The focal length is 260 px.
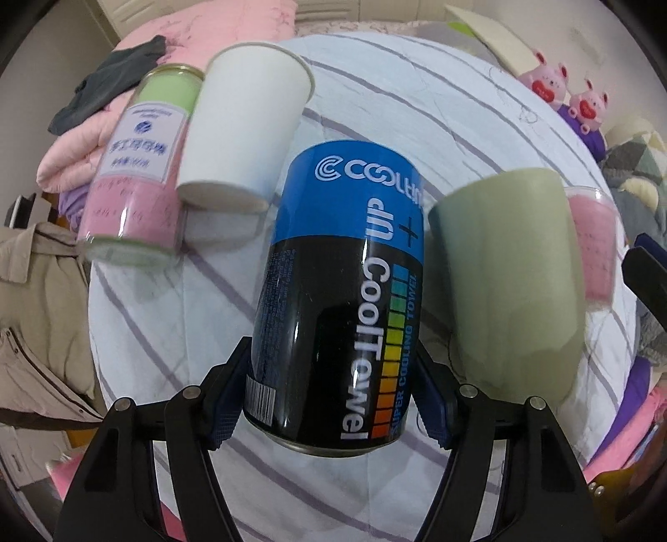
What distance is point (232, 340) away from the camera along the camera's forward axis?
0.133 meters

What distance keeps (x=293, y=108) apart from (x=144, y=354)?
0.177m

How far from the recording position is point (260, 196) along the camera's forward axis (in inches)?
4.58

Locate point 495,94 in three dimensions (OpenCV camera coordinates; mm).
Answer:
(167, -180, 168)

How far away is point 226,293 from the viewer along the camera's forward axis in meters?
0.138

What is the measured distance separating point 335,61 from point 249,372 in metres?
0.248

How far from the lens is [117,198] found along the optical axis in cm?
8.8

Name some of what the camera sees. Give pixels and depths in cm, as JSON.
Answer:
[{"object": "inverted pale green cup", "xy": [512, 267], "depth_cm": 7.7}, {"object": "inverted white paper cup", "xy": [246, 124], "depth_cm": 10.3}]

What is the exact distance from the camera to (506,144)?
0.507 feet

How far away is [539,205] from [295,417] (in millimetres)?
113

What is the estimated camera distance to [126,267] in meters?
0.144

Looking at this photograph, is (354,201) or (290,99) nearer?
(354,201)

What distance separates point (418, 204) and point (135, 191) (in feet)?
0.419

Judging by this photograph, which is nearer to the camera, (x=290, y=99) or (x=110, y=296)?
(x=290, y=99)

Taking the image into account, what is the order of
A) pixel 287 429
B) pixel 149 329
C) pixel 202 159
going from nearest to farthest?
pixel 287 429
pixel 202 159
pixel 149 329

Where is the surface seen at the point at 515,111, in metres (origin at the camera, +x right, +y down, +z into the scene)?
(0.186, -0.162, 0.164)

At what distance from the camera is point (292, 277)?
3.06 inches

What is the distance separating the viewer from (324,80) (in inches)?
6.65
